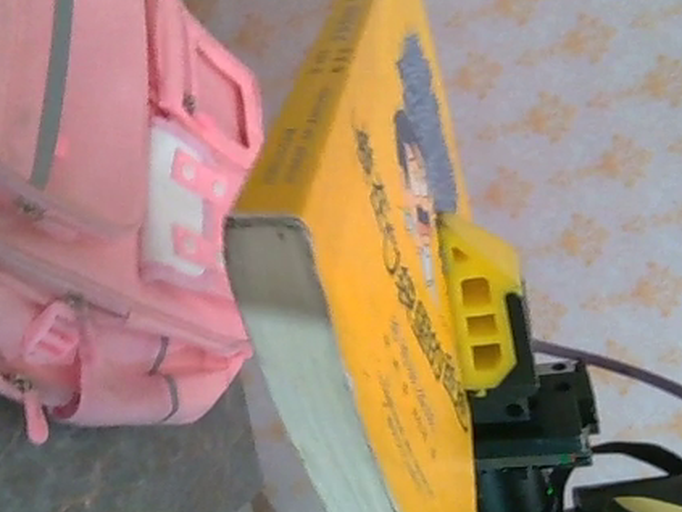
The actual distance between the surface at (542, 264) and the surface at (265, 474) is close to 40.6 cm.
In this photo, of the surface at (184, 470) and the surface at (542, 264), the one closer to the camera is the surface at (184, 470).
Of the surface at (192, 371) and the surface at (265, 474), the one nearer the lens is the surface at (192, 371).
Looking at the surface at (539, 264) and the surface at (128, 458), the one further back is the surface at (539, 264).
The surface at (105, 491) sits 42.7 cm from the camera.
